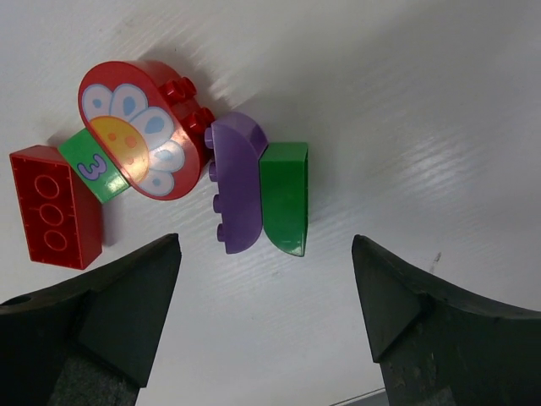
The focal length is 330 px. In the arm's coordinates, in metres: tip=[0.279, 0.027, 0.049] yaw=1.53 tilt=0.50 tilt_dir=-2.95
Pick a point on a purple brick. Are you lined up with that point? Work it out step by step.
Purple brick: at (237, 193)
Spot straight below the gripper: (267, 235)
Gap right in the picture ≈ -0.014 m
Gap up in the picture ≈ 0.020 m
Picture right, in the arm's axes = (cos(yaw), sin(yaw)) = (cos(1.53), sin(1.53)) = (0.041, 0.999)
Picture up, in the arm's axes = (-sin(yaw), cos(yaw)) = (-0.999, 0.041)
Move = gap right × picture right + gap up × picture up = -0.014 × (0.041, 0.999) + 0.020 × (-0.999, 0.041) = (-0.021, -0.013) m
Goal = tip + move = (0.279, 0.027) + (-0.021, -0.013) = (0.258, 0.014) m
Distance to move = √((-0.021)² + (-0.013)²) = 0.025 m
Lined up (within 0.02 m)? 0.025 ≥ 0.02, so no
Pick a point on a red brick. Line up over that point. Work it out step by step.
Red brick: at (55, 216)
Spot straight below the gripper: (267, 235)
Gap right in the picture ≈ -0.115 m
Gap up in the picture ≈ 0.000 m
Picture right, in the arm's axes = (cos(yaw), sin(yaw)) = (cos(1.53), sin(1.53)) = (0.041, 0.999)
Picture up, in the arm's axes = (-sin(yaw), cos(yaw)) = (-0.999, 0.041)
Move = gap right × picture right + gap up × picture up = -0.115 × (0.041, 0.999) + 0.000 × (-0.999, 0.041) = (-0.005, -0.115) m
Goal = tip + move = (0.279, 0.027) + (-0.005, -0.115) = (0.274, -0.088) m
Distance to move = √((-0.005)² + (-0.115)²) = 0.115 m
Already lined up (within 0.02 m)? 0.115 ≥ 0.02, so no
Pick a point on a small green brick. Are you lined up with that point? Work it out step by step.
Small green brick: at (91, 164)
Spot straight below the gripper: (267, 235)
Gap right in the picture ≈ -0.080 m
Gap up in the picture ≈ 0.033 m
Picture right, in the arm's axes = (cos(yaw), sin(yaw)) = (cos(1.53), sin(1.53)) = (0.041, 0.999)
Picture up, in the arm's axes = (-sin(yaw), cos(yaw)) = (-0.999, 0.041)
Move = gap right × picture right + gap up × picture up = -0.080 × (0.041, 0.999) + 0.033 × (-0.999, 0.041) = (-0.036, -0.079) m
Goal = tip + move = (0.279, 0.027) + (-0.036, -0.079) = (0.243, -0.052) m
Distance to move = √((-0.036)² + (-0.079)²) = 0.087 m
Lined up (within 0.02 m)? 0.087 ≥ 0.02, so no
